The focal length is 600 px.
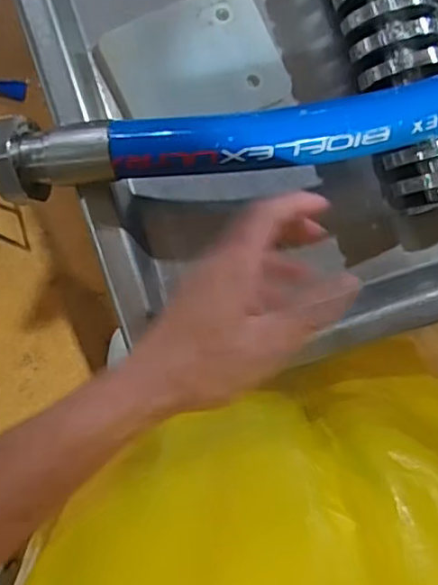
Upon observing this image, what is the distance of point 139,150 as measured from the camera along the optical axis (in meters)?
0.441

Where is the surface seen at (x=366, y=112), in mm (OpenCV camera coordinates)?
(105, -128, 430)

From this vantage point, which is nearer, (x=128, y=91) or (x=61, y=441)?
(x=61, y=441)

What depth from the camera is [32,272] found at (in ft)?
4.279

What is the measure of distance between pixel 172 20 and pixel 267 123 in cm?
16.4

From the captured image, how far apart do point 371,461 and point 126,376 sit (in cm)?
17.2

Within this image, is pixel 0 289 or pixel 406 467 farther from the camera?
pixel 0 289

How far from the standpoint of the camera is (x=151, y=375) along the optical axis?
0.337 metres

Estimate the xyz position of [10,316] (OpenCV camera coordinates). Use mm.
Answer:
(-453, 53, 1297)

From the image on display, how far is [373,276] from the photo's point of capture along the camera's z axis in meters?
0.557

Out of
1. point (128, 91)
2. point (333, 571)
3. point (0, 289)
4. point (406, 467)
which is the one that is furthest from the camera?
point (0, 289)

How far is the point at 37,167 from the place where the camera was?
1.510 feet

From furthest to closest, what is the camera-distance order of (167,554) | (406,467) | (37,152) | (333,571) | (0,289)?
(0,289) > (37,152) > (406,467) > (167,554) > (333,571)

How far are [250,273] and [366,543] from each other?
0.157 m

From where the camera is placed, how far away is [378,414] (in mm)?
517

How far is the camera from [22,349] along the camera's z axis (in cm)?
130.9

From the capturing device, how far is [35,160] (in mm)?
453

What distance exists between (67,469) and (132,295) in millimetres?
195

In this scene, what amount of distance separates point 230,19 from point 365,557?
1.484 ft

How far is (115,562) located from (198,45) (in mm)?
426

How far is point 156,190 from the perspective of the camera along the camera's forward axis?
1.734ft

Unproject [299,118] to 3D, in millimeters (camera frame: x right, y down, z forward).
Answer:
(58, -125, 435)

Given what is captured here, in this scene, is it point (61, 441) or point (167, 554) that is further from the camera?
point (61, 441)
